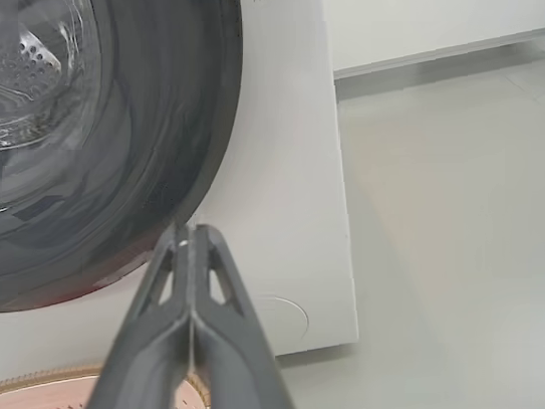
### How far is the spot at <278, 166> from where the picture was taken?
About 41.1 centimeters

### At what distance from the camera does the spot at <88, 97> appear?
About 35.8 centimeters

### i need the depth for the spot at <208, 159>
About 36.9 centimeters

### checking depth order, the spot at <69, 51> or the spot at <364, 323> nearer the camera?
The spot at <69, 51>

